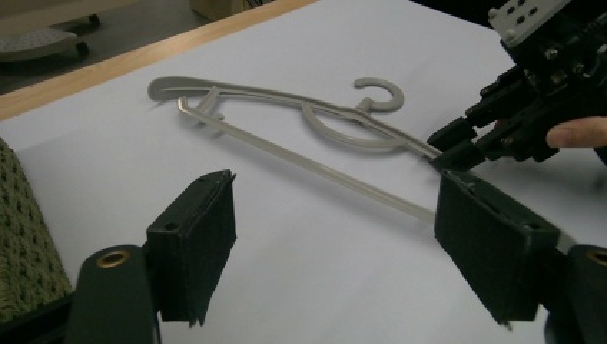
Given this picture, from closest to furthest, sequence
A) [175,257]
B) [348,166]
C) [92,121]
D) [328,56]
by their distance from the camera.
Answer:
[175,257]
[348,166]
[92,121]
[328,56]

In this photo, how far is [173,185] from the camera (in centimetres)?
27.4

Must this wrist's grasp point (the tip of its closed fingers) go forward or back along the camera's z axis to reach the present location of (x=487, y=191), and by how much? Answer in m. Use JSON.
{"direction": "back", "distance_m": 0.031}

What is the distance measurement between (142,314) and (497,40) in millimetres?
556

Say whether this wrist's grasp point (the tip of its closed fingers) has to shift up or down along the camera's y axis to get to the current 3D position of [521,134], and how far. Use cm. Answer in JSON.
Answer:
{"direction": "up", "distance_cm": 3.4}

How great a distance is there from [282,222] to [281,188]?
3.5 cm

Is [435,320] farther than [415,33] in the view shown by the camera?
No

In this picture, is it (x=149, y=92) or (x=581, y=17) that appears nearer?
(x=581, y=17)

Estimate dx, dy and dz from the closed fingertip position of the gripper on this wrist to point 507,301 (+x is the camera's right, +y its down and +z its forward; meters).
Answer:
(0.036, 0.022, -0.044)

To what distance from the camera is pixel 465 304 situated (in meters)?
0.211

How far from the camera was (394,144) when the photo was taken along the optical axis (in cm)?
30.5

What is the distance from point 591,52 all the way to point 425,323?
202 mm

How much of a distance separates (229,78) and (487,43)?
1.220 ft

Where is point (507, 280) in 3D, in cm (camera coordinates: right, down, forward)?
(4.6, 2.4, 6.9)

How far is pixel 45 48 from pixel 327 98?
1.687 metres

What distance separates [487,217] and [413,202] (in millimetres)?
197

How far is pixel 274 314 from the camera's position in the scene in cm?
20.5

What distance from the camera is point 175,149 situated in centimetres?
30.3

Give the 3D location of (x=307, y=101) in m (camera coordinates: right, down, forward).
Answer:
(0.003, -0.080, 0.351)

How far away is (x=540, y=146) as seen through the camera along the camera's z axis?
22.1 cm

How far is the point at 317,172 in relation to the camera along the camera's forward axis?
0.940 ft

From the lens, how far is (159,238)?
2.60 inches

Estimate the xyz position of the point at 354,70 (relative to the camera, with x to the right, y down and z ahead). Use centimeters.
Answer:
(6.5, -13.0, 40.2)

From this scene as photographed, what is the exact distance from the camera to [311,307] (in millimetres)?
208

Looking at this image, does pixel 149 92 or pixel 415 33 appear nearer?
pixel 149 92

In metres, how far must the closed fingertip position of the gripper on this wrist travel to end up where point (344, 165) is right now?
0.182

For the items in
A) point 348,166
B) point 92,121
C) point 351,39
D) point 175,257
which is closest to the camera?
point 175,257
